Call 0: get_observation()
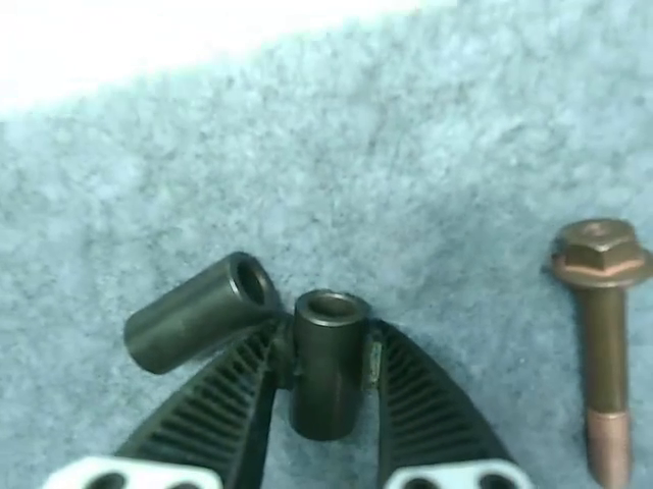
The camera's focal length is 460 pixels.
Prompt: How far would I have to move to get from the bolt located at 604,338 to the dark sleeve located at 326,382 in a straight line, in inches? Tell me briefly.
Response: 2.5 in

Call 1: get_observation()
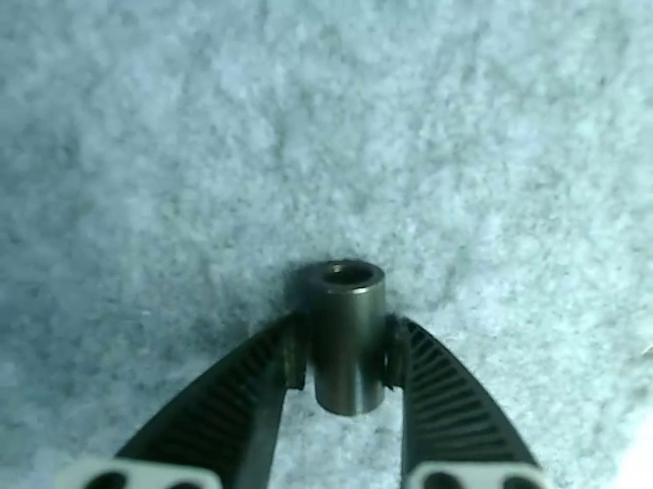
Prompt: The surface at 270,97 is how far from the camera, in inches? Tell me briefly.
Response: 3.8 in.

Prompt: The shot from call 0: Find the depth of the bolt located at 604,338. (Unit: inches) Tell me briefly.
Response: 4.1 in, roughly.

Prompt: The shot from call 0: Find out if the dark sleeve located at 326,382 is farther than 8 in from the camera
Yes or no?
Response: No.

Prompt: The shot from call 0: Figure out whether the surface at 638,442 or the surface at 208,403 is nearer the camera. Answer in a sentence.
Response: The surface at 208,403 is in front.

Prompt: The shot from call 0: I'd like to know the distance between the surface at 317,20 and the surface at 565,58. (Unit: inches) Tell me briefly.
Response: roughly 2.0 in

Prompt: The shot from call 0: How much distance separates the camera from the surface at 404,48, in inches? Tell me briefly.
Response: Roughly 3.8 in from the viewpoint.

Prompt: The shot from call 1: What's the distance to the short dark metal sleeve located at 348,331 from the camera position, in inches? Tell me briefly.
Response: Roughly 4.1 in.

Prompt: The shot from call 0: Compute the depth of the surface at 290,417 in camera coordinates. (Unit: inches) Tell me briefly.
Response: 4.5 in.

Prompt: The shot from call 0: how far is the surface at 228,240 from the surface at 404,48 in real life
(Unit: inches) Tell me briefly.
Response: Around 2.4 in.

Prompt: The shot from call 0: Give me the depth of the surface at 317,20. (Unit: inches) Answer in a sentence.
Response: It's roughly 3.8 in from the lens.

